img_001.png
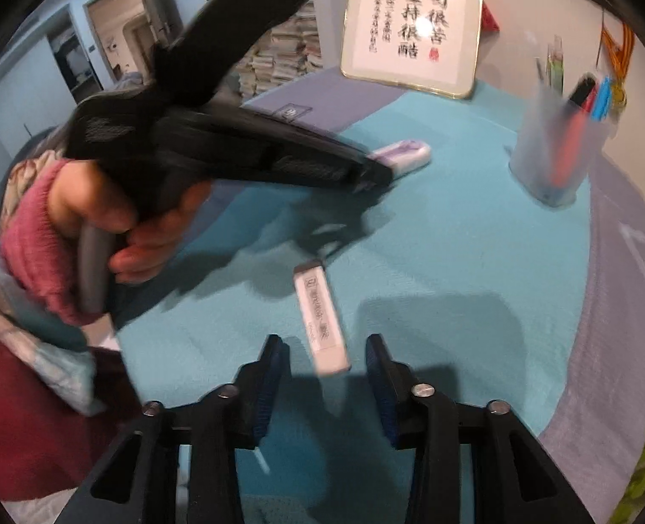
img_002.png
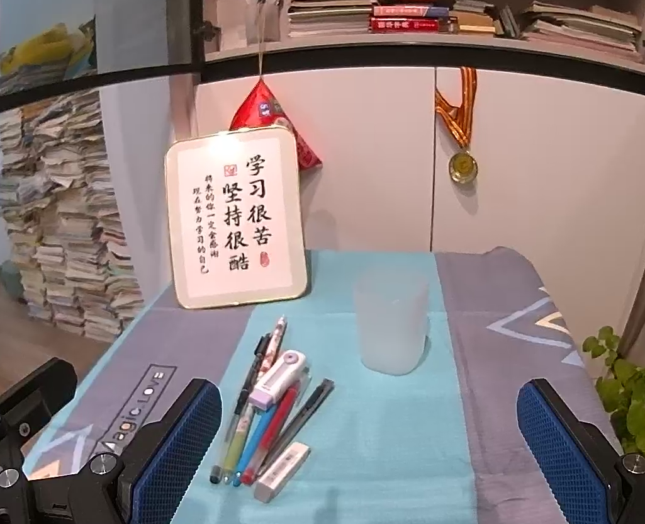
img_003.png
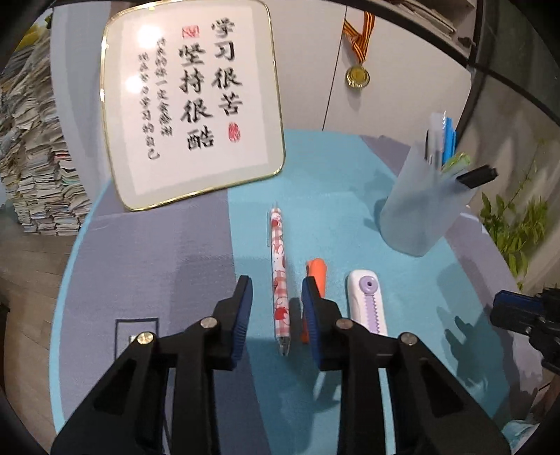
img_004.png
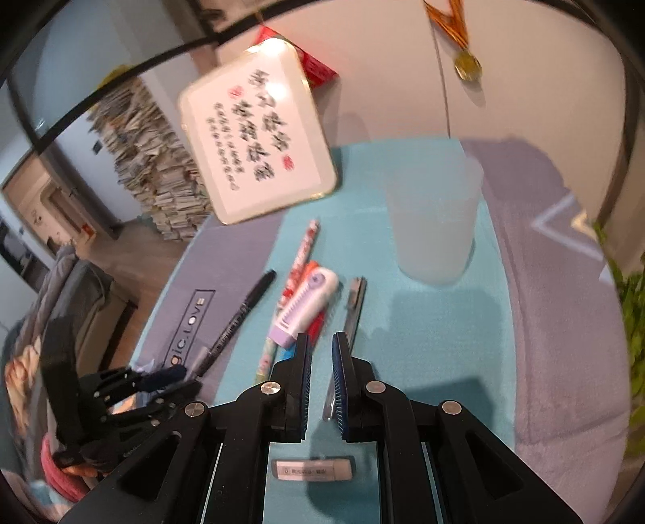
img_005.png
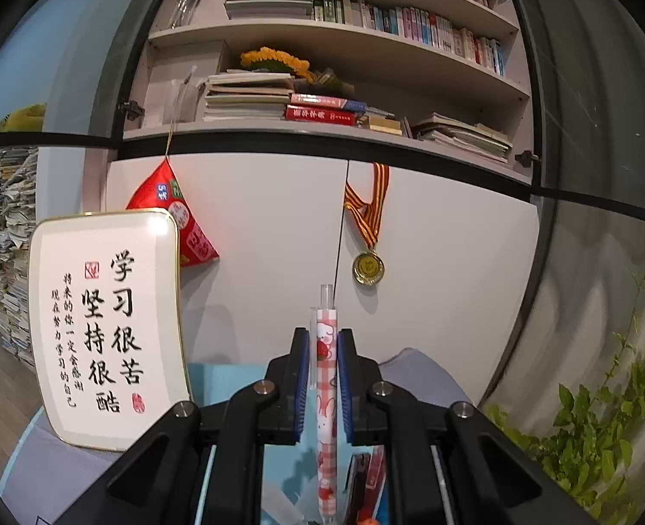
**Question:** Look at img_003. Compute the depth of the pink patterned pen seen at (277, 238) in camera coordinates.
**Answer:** Roughly 18.0 centimeters.

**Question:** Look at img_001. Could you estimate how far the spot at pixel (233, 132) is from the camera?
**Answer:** Roughly 6.5 centimeters.

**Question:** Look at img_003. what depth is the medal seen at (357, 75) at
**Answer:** Roughly 41.9 centimeters.

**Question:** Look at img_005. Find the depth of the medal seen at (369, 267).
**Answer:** Roughly 49.7 centimeters.

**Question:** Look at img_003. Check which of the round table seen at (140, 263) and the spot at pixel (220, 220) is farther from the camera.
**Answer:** The spot at pixel (220, 220).

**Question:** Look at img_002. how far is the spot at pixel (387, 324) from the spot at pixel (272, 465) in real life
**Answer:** Roughly 16.9 centimeters.

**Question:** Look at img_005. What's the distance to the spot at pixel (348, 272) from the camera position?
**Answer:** Roughly 51.6 centimeters.

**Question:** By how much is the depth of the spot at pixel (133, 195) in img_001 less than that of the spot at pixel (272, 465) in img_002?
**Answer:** 20.1 centimeters.

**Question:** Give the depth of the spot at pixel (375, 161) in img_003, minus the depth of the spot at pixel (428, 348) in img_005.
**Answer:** -26.5 centimeters.

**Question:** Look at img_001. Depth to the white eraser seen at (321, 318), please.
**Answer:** Roughly 13.0 centimeters.

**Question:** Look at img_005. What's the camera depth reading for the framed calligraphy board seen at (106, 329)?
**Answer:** Roughly 17.8 centimeters.

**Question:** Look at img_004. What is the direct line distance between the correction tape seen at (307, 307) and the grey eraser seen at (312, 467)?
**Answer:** Roughly 12.8 centimeters.

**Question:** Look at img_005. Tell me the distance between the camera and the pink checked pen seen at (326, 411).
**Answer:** Roughly 10.6 centimeters.

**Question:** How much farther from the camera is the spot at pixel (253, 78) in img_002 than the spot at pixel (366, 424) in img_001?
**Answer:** 63.3 centimeters.

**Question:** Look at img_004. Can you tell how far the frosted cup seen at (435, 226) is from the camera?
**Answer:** Roughly 14.7 centimeters.

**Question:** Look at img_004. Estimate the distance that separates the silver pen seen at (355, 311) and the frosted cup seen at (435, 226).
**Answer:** Roughly 9.8 centimeters.

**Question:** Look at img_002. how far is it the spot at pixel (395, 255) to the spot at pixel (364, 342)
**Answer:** Roughly 26.8 centimeters.

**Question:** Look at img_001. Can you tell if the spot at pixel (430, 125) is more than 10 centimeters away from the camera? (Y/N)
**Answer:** Y.

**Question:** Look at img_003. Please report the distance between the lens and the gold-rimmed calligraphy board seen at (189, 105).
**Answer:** Roughly 17.5 centimeters.

